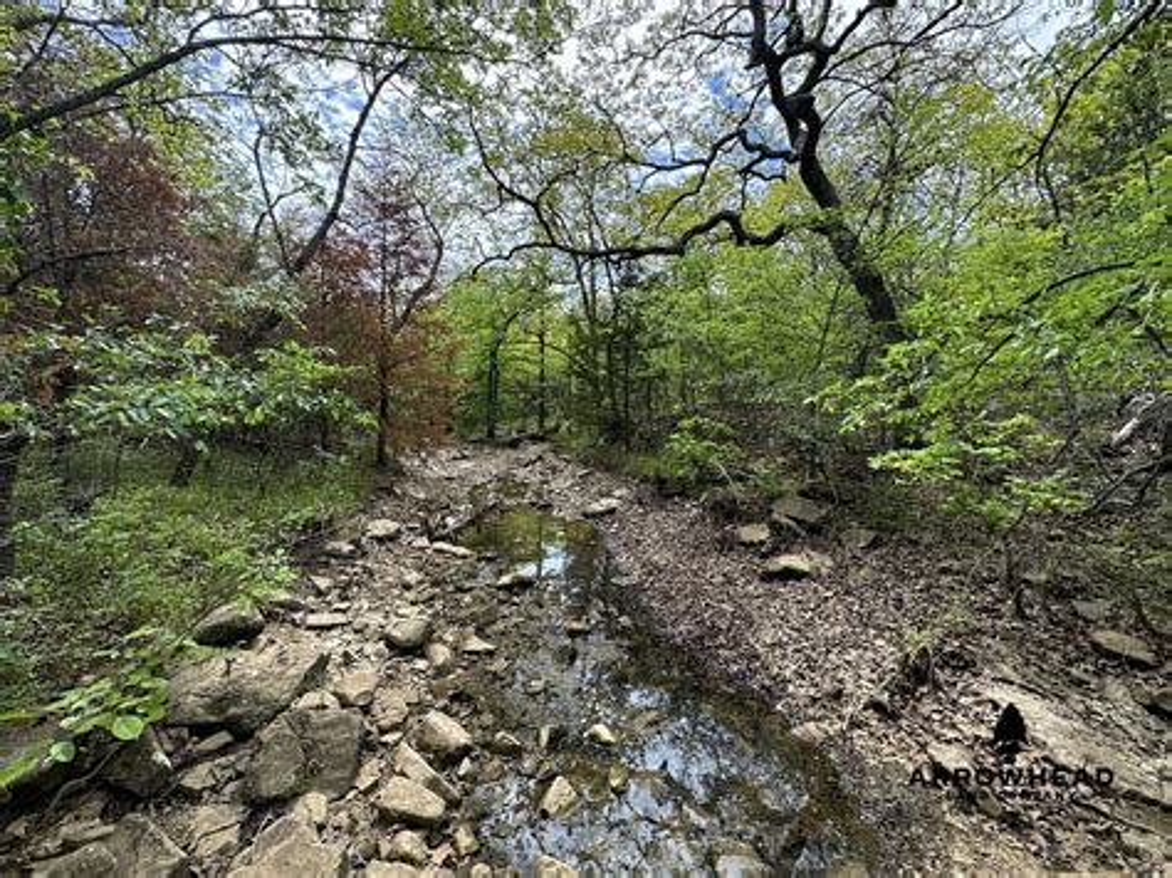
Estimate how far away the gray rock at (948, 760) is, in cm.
294.1
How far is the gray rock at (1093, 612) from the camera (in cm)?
392.4
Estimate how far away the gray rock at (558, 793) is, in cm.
290.0
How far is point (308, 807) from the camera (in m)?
2.619
